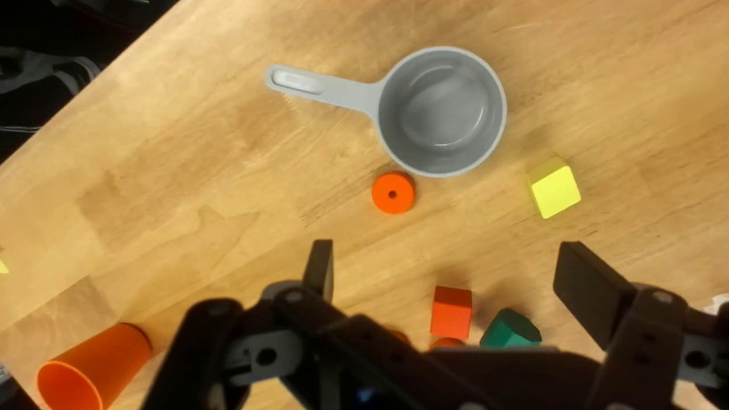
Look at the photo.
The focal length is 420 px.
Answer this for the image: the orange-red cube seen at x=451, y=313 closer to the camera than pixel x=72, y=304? yes
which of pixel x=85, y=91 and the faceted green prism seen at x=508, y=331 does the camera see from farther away pixel x=85, y=91
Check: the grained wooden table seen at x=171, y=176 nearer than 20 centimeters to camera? no
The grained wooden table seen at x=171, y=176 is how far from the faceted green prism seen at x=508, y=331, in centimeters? 33.9 centimeters
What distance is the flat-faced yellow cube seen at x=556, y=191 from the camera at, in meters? 0.299 meters
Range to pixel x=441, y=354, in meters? 0.095 meters
